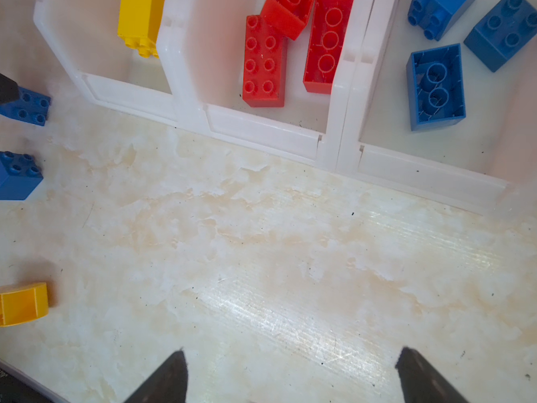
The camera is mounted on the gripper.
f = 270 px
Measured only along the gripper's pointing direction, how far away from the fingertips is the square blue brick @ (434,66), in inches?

5.9 in

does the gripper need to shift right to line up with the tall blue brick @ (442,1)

yep

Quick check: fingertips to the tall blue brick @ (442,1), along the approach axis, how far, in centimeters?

15.5 cm

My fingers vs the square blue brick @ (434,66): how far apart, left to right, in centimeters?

10.4 cm right

